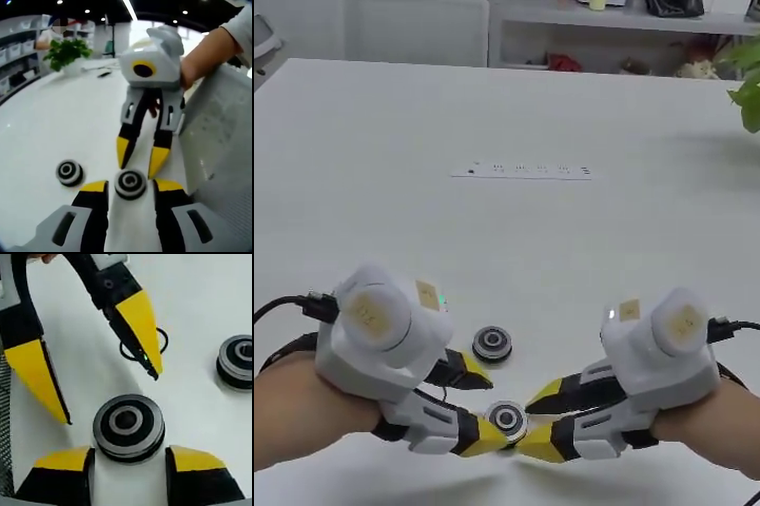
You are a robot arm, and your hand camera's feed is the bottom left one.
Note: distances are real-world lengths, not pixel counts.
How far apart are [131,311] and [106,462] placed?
0.091 meters

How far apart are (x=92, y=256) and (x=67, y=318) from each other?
14.8 centimetres

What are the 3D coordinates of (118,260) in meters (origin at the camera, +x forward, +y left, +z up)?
(0.121, 0.004, 0.069)

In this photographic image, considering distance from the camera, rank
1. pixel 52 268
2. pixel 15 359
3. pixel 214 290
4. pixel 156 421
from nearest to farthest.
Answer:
pixel 15 359 → pixel 156 421 → pixel 214 290 → pixel 52 268

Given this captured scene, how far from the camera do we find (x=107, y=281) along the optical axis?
11.8 centimetres

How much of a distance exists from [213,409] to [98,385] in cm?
8.7

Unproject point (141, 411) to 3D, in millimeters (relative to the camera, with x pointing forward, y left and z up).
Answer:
(134, -9, -19)

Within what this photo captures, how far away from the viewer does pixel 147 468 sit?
129mm

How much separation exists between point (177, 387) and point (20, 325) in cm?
11.1

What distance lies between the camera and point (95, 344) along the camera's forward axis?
0.700ft

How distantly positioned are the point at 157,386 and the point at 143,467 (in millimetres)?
61

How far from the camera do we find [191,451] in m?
0.098

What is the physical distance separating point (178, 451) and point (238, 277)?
0.792 ft

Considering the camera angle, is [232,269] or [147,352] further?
[232,269]

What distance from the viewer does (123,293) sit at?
120 millimetres

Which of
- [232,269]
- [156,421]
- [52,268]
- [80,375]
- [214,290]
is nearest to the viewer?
[156,421]

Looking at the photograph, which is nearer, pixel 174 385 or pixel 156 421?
pixel 156 421

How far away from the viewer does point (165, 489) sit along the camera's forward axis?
0.389 ft

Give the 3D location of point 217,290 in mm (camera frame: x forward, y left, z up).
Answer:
(233, -106, 98)

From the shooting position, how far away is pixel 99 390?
176mm

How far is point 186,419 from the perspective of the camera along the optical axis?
14.5 cm

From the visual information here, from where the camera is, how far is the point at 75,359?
206mm

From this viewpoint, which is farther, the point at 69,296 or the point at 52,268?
the point at 52,268
